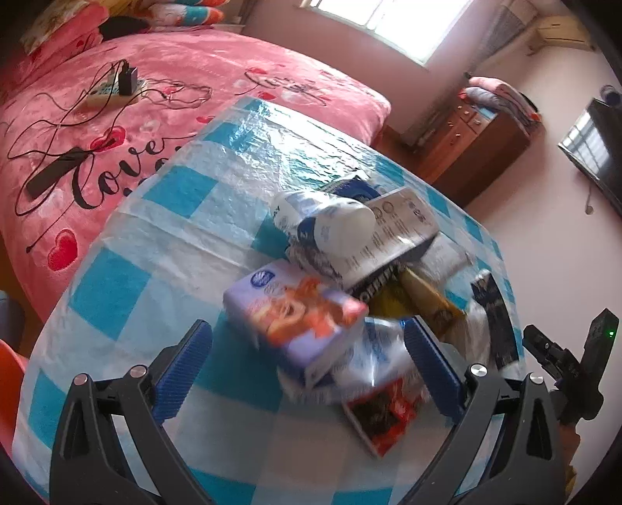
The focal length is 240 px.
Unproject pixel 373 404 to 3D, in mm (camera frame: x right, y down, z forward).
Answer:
(46, 105, 137)

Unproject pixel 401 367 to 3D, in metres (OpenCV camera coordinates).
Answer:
(0.061, 0.074, 0.133)

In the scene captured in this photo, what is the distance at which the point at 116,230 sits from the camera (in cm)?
14.7

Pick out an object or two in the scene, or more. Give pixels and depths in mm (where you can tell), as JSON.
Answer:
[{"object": "power strip", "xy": [109, 89]}, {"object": "wall TV", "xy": [595, 144]}, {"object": "purple snack box", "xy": [296, 315], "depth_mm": 124}, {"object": "silvery bag", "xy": [369, 361], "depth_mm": 130}, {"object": "wooden dresser", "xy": [478, 144], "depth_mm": 1058}, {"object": "blue-and-white checked cloth", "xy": [128, 280], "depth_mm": 132}]

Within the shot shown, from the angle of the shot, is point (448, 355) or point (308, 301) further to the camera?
point (308, 301)

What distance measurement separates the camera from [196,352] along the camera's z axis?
3.53 inches

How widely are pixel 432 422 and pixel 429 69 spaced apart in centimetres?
263.8

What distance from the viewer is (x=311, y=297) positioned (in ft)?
0.44

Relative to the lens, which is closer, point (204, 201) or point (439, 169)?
point (204, 201)

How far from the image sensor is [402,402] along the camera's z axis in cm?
14.1

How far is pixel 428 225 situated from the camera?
0.635ft

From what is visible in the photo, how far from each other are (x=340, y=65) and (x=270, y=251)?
2580 millimetres

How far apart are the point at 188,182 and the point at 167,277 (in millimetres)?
97

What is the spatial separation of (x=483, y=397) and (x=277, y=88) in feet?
2.65

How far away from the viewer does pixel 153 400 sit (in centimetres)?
5.4

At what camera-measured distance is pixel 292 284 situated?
0.14 meters

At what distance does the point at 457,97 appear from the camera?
1.53 m

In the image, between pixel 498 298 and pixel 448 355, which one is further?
pixel 498 298
